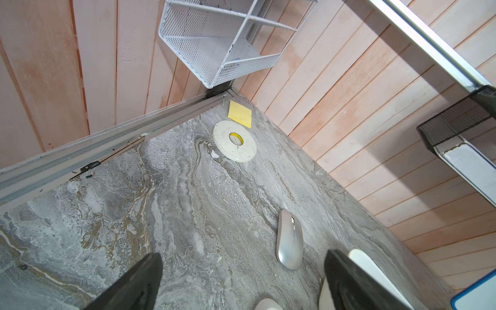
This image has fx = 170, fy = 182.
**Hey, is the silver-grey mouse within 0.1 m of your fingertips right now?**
No

